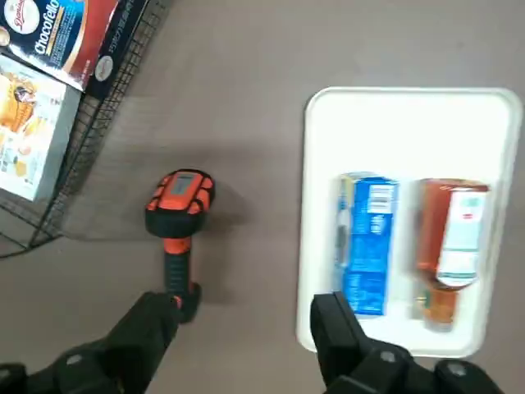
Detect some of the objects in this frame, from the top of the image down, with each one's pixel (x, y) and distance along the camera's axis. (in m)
- Chocofello box: [62, 38]; 0.354 m
- white food box: [38, 111]; 0.381 m
- white plastic tray: [405, 135]; 0.411 m
- blue cardboard box: [367, 202]; 0.377 m
- orange black cordless drill: [179, 206]; 0.361 m
- brown bottle: [453, 209]; 0.370 m
- black wire basket: [25, 226]; 0.464 m

